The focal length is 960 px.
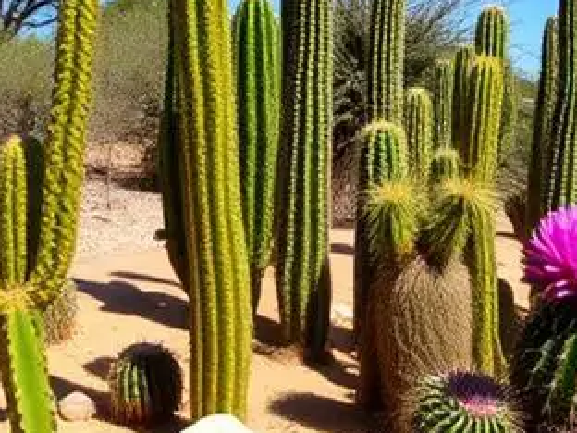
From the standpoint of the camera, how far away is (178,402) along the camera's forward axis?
211 inches

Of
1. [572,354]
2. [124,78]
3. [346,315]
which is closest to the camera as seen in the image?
[572,354]

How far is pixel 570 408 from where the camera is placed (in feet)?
13.2

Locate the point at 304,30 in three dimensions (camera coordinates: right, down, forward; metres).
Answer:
(0.12, -1.21, 6.33)

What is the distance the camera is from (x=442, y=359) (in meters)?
5.08

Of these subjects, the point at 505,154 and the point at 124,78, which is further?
the point at 124,78

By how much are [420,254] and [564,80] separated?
2.02 metres

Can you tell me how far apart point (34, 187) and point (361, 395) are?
2.25 metres

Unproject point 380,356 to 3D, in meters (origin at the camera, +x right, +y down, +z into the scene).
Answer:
(0.52, 0.77, 5.32)

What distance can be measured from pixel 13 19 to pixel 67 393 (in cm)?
2466

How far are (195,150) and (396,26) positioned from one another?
261 centimetres

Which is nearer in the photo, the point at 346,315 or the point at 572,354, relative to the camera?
the point at 572,354

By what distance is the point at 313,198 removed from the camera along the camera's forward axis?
249 inches

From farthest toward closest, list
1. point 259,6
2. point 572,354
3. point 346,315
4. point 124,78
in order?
point 124,78 → point 346,315 → point 259,6 → point 572,354

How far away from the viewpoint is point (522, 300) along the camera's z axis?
788 cm

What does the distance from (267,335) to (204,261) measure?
84.2 inches

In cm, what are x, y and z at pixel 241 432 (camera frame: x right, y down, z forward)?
(-21, 101, 457)

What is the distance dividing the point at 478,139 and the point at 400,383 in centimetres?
174

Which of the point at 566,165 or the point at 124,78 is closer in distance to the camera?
the point at 566,165

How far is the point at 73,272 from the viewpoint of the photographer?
889cm

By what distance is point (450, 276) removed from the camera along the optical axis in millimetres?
5121

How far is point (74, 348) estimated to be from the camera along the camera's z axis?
6554mm

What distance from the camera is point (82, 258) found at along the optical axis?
9.83m
